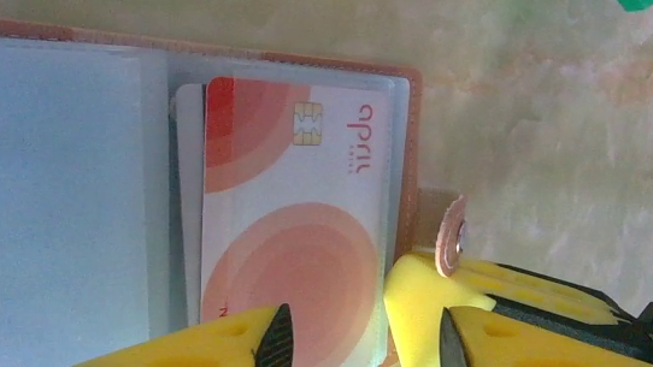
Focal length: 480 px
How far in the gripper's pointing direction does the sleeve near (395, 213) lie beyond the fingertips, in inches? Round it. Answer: Roughly 2 inches
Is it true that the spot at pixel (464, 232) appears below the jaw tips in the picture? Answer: Nope
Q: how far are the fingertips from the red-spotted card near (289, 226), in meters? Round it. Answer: Roughly 0.04 meters
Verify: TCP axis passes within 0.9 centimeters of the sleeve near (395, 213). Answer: Nope
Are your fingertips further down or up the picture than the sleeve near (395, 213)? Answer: Down
